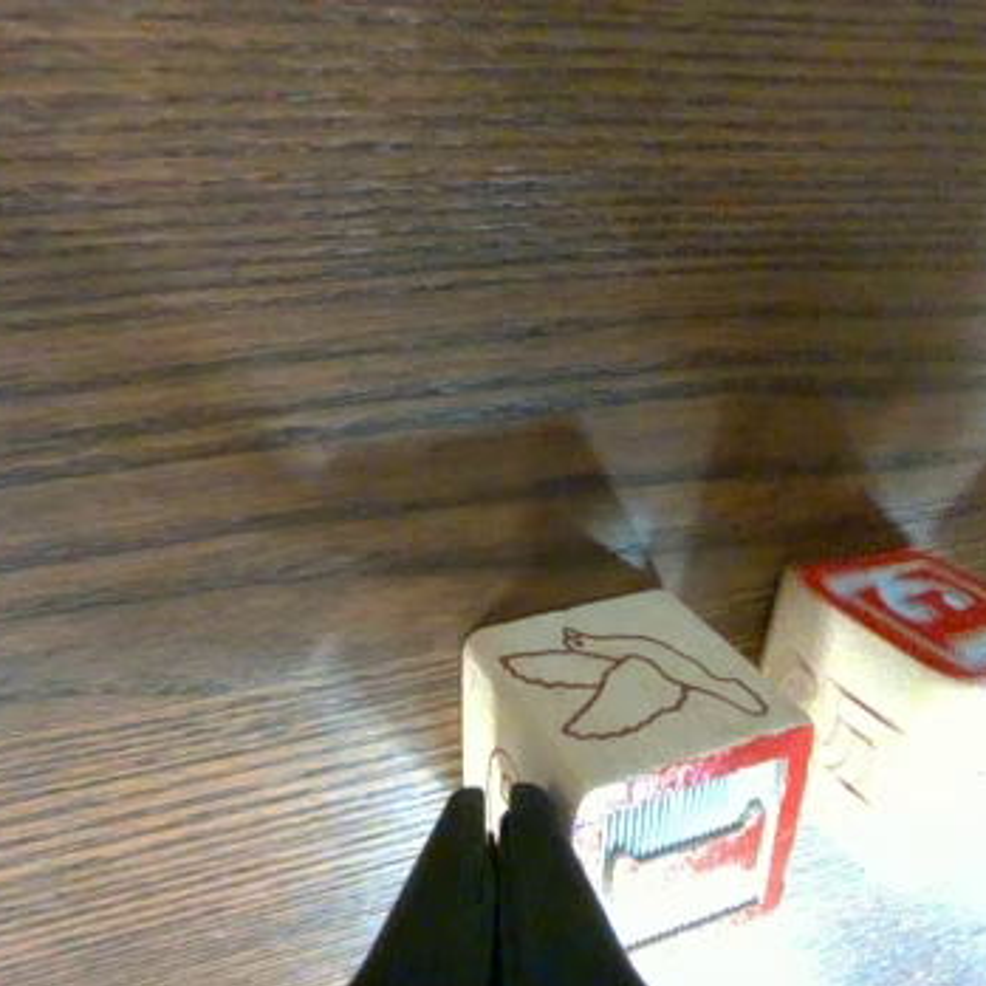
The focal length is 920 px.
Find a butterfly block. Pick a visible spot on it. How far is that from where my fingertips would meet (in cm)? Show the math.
Where the fingertips would meet: at (496, 835), depth ≈ 9.5 cm
Butterfly block: at (625, 716), depth ≈ 10.1 cm
Forward = object depth - fingertip depth = 10.1 - 9.5 = 0.6 cm
Right of the fingertips ≈ 1.4 cm
Down from the fingertips ≈ -1.1 cm
Straight-line distance = sqrt(forward^2 + right^2 + down^2) = sqrt(0.6^2 + 1.4^2 + (-1.1)^2) = 1.9 cm
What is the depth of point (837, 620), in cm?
12.1
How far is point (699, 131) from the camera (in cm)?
9.9
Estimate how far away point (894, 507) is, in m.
0.136
